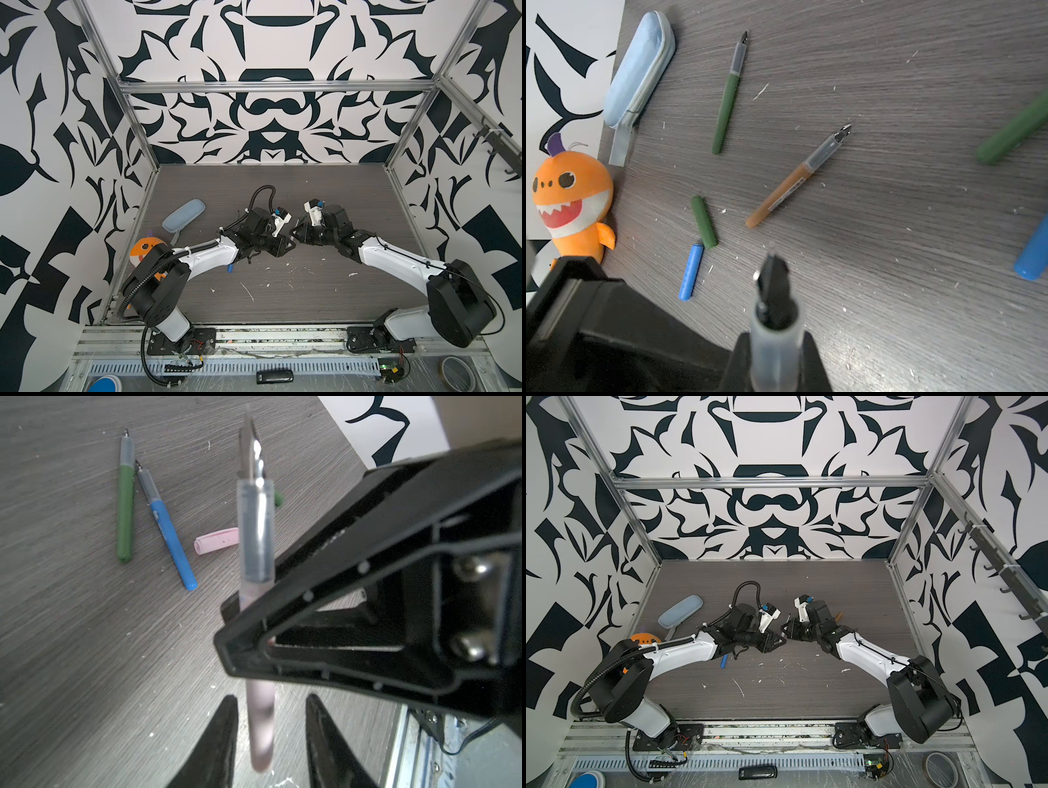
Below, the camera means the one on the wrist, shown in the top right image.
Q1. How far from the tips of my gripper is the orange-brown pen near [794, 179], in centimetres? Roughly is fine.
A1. 16 cm.

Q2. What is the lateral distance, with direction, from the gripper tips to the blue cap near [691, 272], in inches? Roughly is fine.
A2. Left by 4 in.

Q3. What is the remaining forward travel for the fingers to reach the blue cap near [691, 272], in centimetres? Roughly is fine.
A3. 19 cm.

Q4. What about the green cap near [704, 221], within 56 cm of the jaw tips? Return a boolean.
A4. True

